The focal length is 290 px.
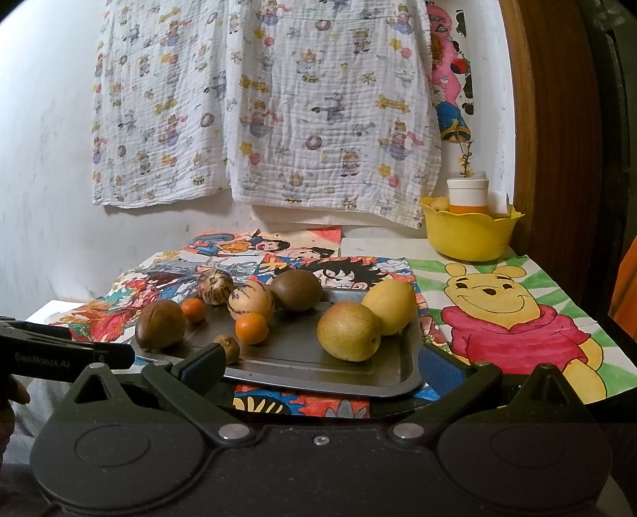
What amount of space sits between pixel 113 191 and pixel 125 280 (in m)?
0.459

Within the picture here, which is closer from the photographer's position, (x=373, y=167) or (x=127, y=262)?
(x=373, y=167)

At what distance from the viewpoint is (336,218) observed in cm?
67.4

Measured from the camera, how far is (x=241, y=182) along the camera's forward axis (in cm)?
60.2

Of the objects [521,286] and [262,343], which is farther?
[521,286]

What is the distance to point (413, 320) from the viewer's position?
0.303 m

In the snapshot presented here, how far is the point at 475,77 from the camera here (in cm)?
50.9

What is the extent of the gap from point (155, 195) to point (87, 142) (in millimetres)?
375

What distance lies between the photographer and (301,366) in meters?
0.270

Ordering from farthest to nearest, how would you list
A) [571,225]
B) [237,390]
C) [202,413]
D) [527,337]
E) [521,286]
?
[571,225] → [521,286] → [527,337] → [237,390] → [202,413]

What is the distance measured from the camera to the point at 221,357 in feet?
0.389

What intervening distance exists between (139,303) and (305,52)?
604 mm

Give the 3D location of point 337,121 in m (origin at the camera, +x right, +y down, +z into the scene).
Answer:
(0.032, -0.328, 0.581)

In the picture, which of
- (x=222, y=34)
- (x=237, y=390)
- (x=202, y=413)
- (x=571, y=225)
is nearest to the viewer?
(x=202, y=413)

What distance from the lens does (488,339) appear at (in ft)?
0.955

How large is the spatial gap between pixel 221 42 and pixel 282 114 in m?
0.264

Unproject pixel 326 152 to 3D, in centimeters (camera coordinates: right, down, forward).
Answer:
(0.9, -26.2, 60.9)

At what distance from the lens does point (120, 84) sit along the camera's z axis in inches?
22.90

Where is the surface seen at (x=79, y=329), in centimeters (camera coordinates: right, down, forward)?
(-32.7, 7.5, 29.7)

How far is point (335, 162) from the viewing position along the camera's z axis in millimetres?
616

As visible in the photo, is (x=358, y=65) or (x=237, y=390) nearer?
(x=237, y=390)

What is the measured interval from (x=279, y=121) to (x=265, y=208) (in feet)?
0.674

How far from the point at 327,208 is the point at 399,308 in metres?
0.413
